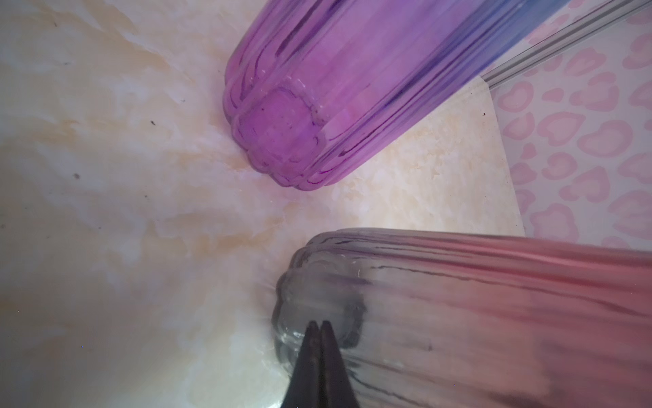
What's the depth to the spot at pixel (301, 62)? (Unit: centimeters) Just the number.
10.4

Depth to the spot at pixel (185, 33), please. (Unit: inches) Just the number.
6.0

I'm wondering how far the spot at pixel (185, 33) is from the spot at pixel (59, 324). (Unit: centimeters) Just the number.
16.6

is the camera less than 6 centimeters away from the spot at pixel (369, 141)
no

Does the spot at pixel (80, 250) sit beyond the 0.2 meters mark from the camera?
no

